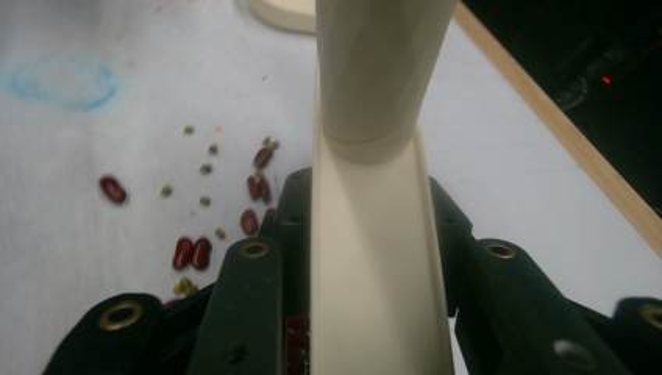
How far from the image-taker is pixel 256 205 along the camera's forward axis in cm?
18.1

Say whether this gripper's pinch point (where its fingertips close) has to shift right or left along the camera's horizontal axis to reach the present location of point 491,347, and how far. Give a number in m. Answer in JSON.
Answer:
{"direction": "right", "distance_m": 0.020}

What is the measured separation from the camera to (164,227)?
0.158 metres

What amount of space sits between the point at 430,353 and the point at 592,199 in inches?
11.84

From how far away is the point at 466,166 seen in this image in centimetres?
25.7

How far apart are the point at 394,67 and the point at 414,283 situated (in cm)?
4.4

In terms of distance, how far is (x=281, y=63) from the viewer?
0.260m

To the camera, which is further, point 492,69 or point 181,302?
point 492,69

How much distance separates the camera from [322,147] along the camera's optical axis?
0.299 feet

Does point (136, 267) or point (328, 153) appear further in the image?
point (136, 267)

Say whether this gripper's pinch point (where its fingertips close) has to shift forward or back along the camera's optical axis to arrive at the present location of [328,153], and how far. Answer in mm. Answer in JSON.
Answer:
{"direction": "back", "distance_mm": 22}

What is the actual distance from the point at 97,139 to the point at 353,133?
6.08 inches

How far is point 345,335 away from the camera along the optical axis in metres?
0.066

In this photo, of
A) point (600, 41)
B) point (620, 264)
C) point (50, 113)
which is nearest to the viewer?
point (50, 113)

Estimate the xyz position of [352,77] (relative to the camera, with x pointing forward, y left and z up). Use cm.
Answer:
(7.1, -0.5, 2.3)

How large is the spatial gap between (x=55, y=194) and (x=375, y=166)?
0.150 meters

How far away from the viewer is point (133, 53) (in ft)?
0.715

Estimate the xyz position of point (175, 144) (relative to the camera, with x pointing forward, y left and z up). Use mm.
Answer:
(187, 86, 24)

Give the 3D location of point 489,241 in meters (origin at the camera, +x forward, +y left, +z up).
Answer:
(0.075, -0.035, -0.012)

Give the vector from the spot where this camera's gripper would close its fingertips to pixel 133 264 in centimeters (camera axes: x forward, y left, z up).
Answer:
(3.2, 9.3, -2.7)

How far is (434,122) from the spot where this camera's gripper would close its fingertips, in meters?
0.192

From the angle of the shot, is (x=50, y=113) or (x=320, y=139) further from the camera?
(x=50, y=113)

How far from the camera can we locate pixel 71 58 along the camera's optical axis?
200mm

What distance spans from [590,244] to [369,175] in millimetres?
250

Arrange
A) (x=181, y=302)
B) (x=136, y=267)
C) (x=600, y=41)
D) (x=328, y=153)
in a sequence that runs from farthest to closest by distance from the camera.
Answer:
(x=600, y=41) → (x=136, y=267) → (x=328, y=153) → (x=181, y=302)

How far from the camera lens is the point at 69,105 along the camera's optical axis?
0.593 ft

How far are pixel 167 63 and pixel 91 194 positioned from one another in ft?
0.352
